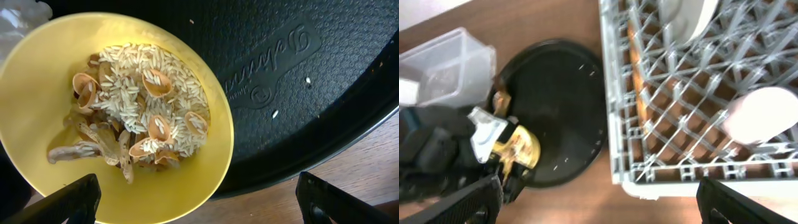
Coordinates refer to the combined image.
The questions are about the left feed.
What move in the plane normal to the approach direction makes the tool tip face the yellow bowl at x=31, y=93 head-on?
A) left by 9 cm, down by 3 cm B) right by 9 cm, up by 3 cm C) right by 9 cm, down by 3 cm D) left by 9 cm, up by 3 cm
D) left by 9 cm, up by 3 cm
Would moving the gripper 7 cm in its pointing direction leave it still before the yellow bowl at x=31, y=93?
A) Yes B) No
B) No
